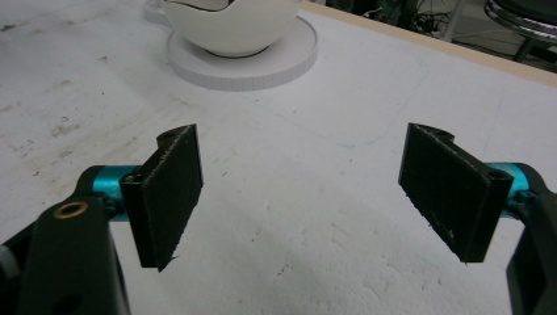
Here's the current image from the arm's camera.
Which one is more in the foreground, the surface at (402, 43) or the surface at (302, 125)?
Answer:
the surface at (302, 125)
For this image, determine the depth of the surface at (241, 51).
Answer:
275 mm
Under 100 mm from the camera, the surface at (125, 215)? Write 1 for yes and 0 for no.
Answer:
1
